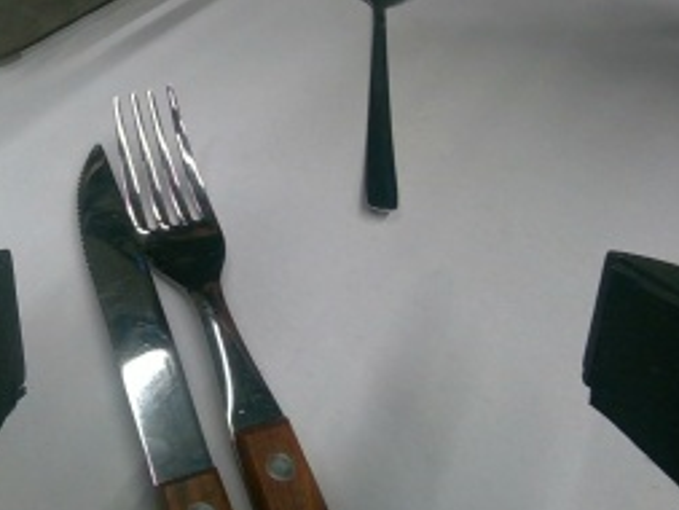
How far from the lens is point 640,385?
78 millimetres

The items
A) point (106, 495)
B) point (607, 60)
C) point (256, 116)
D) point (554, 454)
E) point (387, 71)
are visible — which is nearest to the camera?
point (106, 495)

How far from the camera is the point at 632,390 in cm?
8.0

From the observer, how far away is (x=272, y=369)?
148 mm

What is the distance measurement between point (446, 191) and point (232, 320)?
9.1cm

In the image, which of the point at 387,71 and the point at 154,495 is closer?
the point at 154,495

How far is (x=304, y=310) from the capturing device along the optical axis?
161mm

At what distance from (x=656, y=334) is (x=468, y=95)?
0.594 feet

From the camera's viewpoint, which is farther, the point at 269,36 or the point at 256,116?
the point at 269,36

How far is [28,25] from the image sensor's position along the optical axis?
19.3cm

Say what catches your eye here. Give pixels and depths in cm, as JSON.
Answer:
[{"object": "fork", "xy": [199, 259], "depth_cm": 15.8}, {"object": "knife", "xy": [138, 339], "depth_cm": 13.8}]

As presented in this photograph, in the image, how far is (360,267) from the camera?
6.87 inches

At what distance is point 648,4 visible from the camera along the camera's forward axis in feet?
1.070

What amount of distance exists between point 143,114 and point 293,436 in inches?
4.90

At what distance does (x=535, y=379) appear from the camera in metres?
0.165

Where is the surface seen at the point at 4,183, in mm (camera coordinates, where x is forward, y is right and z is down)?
(162, -101, -21)

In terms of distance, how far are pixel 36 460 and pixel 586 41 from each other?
286 millimetres

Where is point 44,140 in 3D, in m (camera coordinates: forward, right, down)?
(0.176, -0.096, -0.037)
